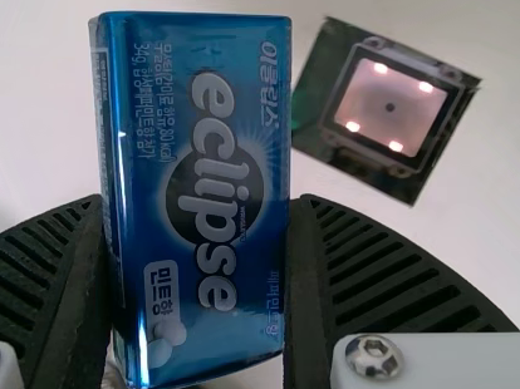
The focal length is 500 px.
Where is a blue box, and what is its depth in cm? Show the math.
Position in the image: (190, 85)
Endpoints: (190, 14), (190, 383)
Size in the image = 383 - 14 = 369 px
Real size ≈ 7.2 cm
Distance from the camera = focal length · real size / size in the image = 500 · 7.2 / 369 = 9.8 cm
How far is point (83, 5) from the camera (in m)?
0.278
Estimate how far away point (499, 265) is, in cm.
20.3
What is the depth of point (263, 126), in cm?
9.7
